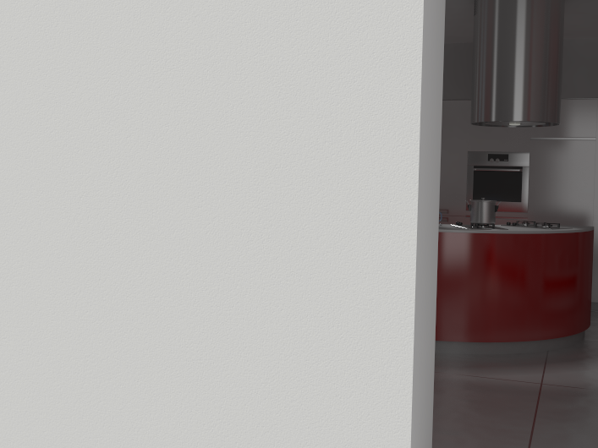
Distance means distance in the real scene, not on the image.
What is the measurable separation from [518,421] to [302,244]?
240 cm

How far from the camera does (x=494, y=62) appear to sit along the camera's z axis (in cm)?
529

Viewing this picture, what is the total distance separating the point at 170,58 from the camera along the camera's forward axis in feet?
6.79

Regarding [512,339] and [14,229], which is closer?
[14,229]

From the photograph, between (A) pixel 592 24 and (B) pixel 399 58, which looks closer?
(B) pixel 399 58

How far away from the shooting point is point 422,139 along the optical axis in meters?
1.87

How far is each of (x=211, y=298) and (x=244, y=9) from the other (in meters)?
0.78

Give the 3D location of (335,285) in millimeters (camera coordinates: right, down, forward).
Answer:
(94, 157, 1932)

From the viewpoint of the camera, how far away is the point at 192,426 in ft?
6.89

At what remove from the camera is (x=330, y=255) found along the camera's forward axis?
6.35 feet

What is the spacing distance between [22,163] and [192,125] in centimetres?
58

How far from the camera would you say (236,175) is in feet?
6.61

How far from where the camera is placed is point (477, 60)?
544cm

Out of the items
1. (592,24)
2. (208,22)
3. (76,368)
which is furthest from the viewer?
(592,24)

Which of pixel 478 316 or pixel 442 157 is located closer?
pixel 478 316

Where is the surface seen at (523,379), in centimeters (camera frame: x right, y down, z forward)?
(139, 96, 465)

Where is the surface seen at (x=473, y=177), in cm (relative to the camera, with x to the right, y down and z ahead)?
(174, -46, 747)

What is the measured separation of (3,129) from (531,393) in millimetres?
3307

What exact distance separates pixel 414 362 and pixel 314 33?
34.5 inches

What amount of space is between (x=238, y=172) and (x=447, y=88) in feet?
19.3

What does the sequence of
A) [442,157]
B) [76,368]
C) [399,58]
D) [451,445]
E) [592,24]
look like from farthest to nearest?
[442,157] → [592,24] → [451,445] → [76,368] → [399,58]

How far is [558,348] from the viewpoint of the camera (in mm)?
5528

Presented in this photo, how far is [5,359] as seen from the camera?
2.32 m
